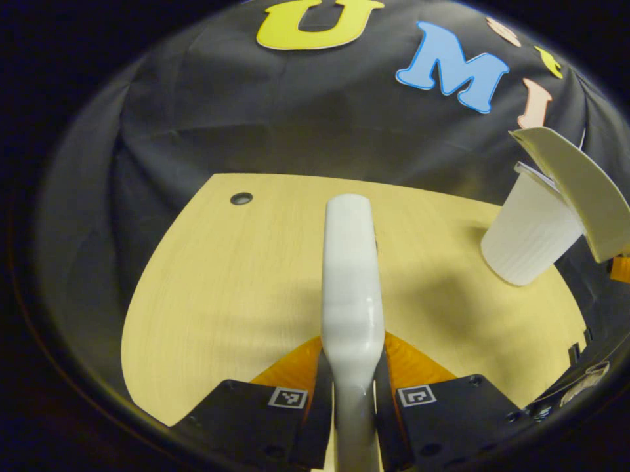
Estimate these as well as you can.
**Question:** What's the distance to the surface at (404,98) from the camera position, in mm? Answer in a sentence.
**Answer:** I'd estimate 446 millimeters.

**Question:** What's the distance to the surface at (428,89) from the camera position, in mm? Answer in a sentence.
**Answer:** I'd estimate 409 millimeters.

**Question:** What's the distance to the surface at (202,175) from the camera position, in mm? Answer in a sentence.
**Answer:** I'd estimate 628 millimeters.

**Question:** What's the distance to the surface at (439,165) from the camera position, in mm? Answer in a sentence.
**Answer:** I'd estimate 576 millimeters.

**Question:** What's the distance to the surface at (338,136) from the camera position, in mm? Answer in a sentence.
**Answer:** I'd estimate 546 millimeters.

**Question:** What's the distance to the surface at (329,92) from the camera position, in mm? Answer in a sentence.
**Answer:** I'd estimate 456 millimeters.

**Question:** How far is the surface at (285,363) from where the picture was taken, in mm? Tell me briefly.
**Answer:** Depth: 101 millimeters.

